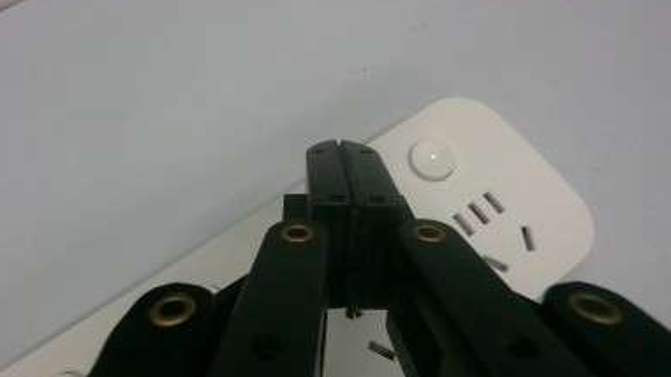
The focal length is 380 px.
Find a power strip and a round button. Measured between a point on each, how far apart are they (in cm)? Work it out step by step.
Power strip: pixel (502, 219), depth ~ 12.2 cm
Round button: pixel (434, 159), depth ~ 12.9 cm
Difference across the image ~ 2.8 cm
Depth difference = 12.9 - 12.2 = 0.7 cm
Total distance = sqrt(difference across the image**2 + depth difference**2) = sqrt(2.8**2 + 0.7**2) = 2.9 cm
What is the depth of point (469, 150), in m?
0.13
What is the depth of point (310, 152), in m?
0.11
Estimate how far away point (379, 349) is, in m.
0.11
